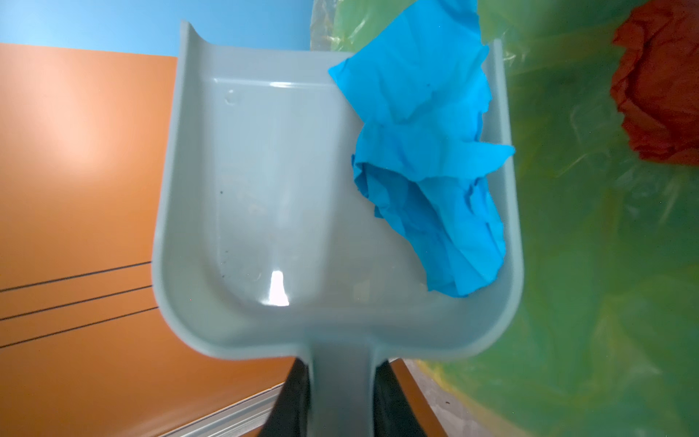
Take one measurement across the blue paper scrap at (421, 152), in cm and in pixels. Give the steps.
True size ~ 5.2 cm
Edges: (352, 169), (480, 138)
Size in pixels = sqrt((480 - 352)**2 + (169 - 138)**2) = 132 px
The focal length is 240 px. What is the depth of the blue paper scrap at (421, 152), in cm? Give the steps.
Distance from the camera = focal length * true size / size in pixels = 240 * 5.2 / 132 = 9.5 cm
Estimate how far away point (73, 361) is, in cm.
34.0
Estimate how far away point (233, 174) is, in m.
0.106
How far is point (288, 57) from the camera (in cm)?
10.7
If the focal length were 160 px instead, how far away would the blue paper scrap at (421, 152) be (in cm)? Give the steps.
Distance from the camera = focal length * true size / size in pixels = 160 * 5.2 / 132 = 6.3 cm
